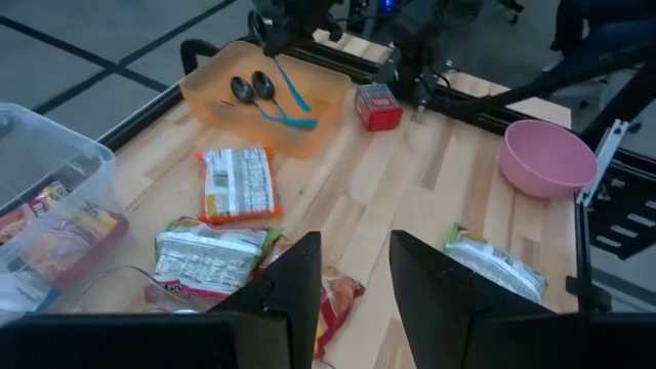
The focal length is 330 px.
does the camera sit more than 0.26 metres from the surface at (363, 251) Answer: yes
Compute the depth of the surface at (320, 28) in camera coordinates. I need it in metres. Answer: 0.49 metres
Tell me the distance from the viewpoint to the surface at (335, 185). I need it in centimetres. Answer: 54 centimetres
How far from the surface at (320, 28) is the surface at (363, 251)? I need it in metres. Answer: 0.34 metres
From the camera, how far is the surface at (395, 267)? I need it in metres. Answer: 0.10 metres
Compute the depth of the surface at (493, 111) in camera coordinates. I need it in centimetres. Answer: 67 centimetres
